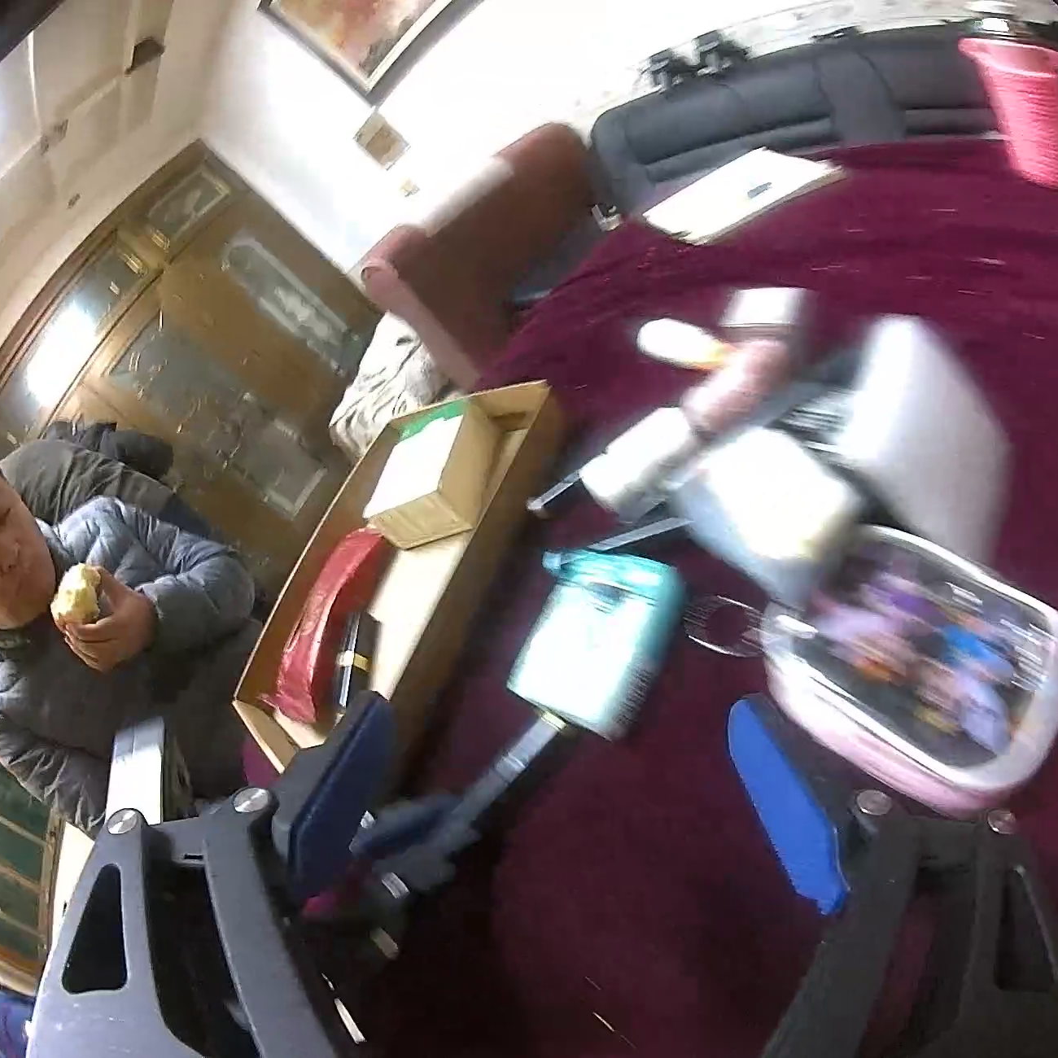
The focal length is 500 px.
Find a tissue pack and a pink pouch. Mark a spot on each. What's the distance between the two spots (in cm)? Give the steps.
Tissue pack: pixel (596, 644), depth ≈ 21.8 cm
Pink pouch: pixel (926, 660), depth ≈ 12.0 cm
Offset in the image plane ≈ 9.5 cm
Depth offset = 21.8 − 12.0 = 9.8 cm
Distance = √(offset in the image plane² + depth offset²) = √(9.5² + 9.8²) = 13.6 cm
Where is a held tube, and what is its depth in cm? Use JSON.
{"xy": [519, 758], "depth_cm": 21.3}
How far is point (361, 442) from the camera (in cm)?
236.3
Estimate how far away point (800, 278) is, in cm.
28.8
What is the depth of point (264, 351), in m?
2.47
